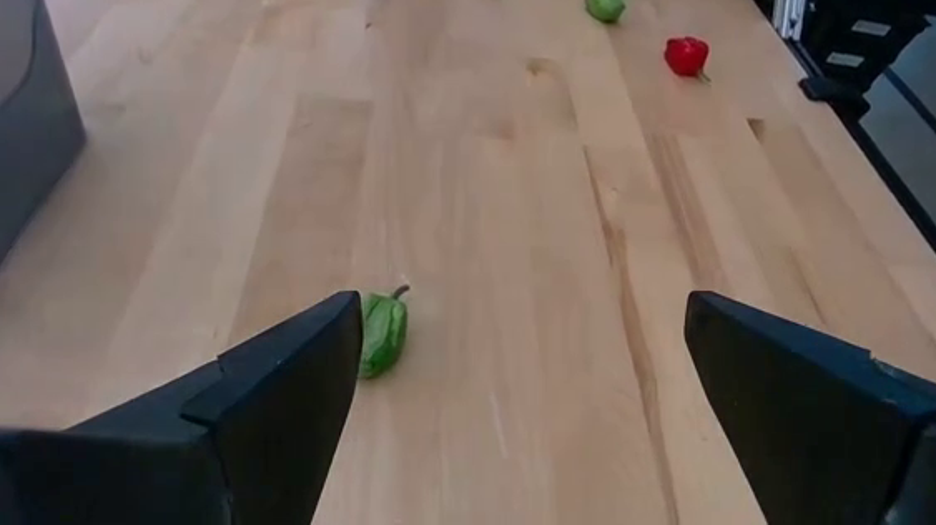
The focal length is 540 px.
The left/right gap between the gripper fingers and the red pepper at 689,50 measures 15.9 centimeters to the right.
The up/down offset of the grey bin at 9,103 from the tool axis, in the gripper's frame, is 2.9 centimeters up.
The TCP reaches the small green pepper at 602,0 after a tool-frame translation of 9.7 centimeters to the right, 8.5 centimeters up and 40.8 centimeters forward.
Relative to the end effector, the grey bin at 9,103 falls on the left.
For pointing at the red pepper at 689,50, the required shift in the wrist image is up.
